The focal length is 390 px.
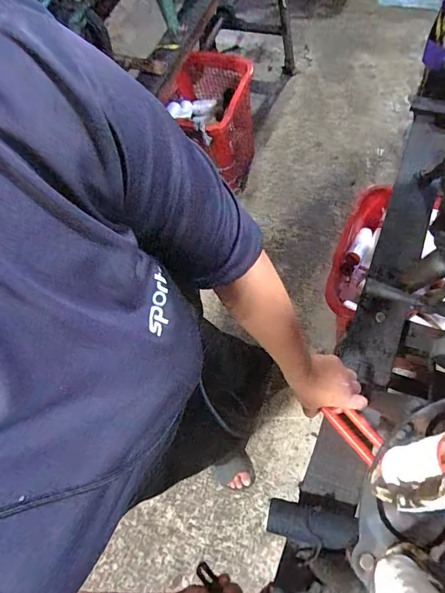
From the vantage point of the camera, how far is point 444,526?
376 millimetres

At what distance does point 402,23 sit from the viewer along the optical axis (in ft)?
5.737

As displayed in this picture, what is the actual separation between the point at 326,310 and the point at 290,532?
3.061ft

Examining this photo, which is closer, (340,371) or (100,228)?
(100,228)

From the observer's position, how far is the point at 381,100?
172.0cm

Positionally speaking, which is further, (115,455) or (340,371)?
(340,371)

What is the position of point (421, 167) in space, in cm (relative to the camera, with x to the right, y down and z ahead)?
(42.4, -27.5, 78.5)

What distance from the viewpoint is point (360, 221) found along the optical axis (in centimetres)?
104.7

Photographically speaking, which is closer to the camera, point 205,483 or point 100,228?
point 100,228

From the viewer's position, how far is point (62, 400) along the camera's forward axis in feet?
0.820

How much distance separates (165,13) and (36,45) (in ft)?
3.046

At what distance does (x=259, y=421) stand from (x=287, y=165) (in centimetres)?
106.3

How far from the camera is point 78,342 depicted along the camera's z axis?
245 millimetres

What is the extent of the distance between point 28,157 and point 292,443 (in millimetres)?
1228

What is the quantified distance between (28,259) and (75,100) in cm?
8.3

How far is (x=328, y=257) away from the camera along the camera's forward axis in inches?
57.05

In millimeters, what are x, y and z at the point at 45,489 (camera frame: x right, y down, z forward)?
(-103, 114, 247)

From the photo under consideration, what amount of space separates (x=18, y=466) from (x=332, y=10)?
7.569ft

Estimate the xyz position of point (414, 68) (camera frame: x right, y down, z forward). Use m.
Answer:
(0.851, -1.007, 1.624)

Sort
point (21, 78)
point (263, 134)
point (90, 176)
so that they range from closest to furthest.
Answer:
point (21, 78)
point (90, 176)
point (263, 134)

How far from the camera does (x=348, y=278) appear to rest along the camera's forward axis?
1048 millimetres

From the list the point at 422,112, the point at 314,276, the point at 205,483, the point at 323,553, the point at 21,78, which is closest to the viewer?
the point at 21,78

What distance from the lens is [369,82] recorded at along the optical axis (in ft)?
5.735
